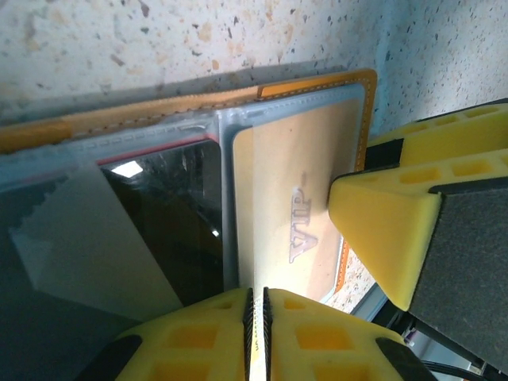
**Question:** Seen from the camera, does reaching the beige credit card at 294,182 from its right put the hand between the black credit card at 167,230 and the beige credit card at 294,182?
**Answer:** no

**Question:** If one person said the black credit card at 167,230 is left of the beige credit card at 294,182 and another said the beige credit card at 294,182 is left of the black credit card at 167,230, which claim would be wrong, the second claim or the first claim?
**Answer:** the second claim

